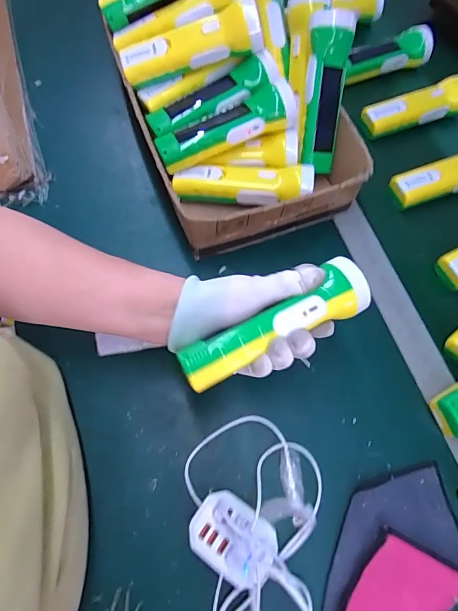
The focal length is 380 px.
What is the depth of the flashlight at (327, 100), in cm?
45.8
